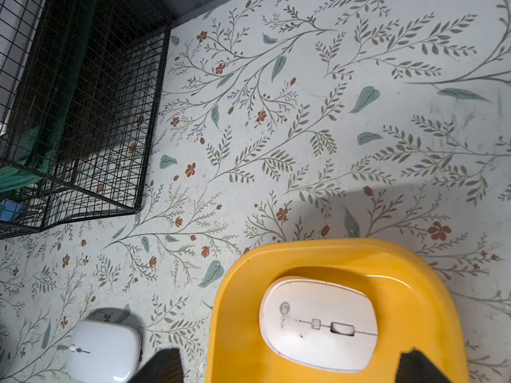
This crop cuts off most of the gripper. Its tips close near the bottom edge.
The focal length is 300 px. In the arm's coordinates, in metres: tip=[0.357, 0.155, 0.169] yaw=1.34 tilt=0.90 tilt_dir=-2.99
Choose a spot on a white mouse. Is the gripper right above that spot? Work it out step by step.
White mouse: pixel (318, 323)
Where the gripper would land: (379, 336)
Gap right in the picture ≈ -0.041 m
Gap up in the picture ≈ 0.008 m
Picture right, in the arm's axes = (cos(yaw), sin(yaw)) = (cos(1.34), sin(1.34)) = (0.229, 0.973)
Picture up, in the arm's axes = (-sin(yaw), cos(yaw)) = (-0.973, 0.229)
Move = gap right · picture right + gap up · picture up = -0.041 · (0.229, 0.973) + 0.008 · (-0.973, 0.229) = (-0.017, -0.038) m
Goal = tip + move = (0.357, 0.155) + (-0.017, -0.038) = (0.340, 0.117) m
Distance to move = √((-0.017)² + (-0.038)²) = 0.042 m
Lined up (within 0.02 m)? 0.042 ≥ 0.02, so no
